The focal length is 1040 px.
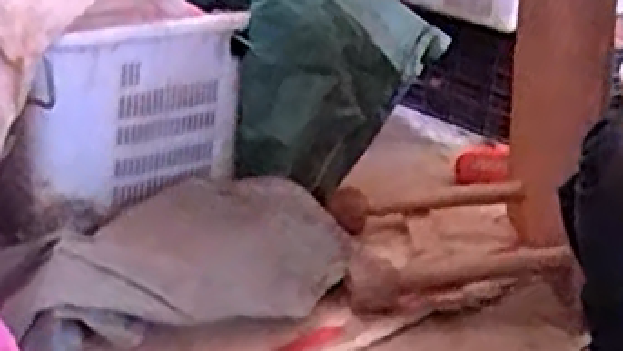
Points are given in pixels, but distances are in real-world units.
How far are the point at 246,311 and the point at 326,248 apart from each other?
0.151m

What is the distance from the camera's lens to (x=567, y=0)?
4.234ft

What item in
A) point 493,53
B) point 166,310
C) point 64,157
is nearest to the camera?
point 166,310

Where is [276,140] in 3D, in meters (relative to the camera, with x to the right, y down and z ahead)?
(-0.049, -0.050, 1.510)

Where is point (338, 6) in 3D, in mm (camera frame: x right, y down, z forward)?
(39, -248, 1519)

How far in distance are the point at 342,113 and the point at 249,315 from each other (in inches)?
14.61

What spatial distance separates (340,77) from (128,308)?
0.505m

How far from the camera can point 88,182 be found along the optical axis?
1.432m

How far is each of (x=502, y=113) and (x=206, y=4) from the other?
68.0 centimetres

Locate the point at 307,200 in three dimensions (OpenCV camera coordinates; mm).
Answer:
(-4, 36, 1479)

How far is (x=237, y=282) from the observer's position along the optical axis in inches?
55.63

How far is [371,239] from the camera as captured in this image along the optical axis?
5.199ft

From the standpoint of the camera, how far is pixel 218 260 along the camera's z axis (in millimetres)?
1433

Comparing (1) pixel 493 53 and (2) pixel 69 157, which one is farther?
(1) pixel 493 53

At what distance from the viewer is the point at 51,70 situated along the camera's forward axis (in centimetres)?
132.6

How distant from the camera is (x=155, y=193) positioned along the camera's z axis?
4.896 ft

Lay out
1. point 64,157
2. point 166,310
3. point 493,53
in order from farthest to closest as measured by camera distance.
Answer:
point 493,53 > point 64,157 > point 166,310

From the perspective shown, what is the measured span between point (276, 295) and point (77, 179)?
1.005 ft

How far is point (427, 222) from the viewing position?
61.51 inches

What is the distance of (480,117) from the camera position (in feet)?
6.418

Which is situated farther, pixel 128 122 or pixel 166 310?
pixel 128 122

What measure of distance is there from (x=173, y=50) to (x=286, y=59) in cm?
16.1
